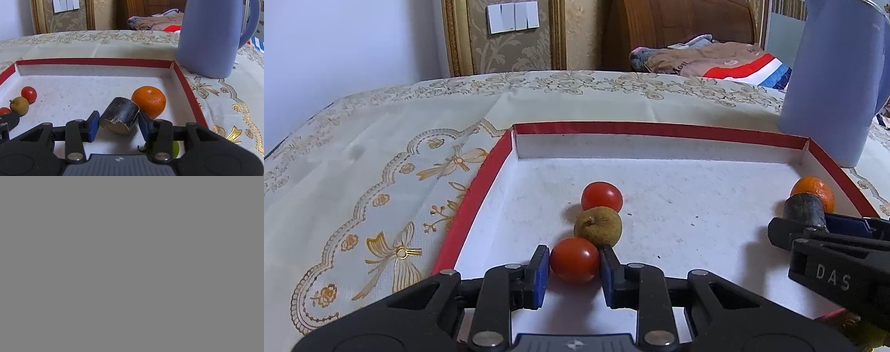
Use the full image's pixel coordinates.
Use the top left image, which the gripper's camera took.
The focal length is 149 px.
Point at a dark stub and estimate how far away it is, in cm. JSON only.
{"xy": [120, 118], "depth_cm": 12.9}
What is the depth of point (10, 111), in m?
0.166
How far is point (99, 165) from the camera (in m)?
0.052
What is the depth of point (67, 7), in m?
0.826
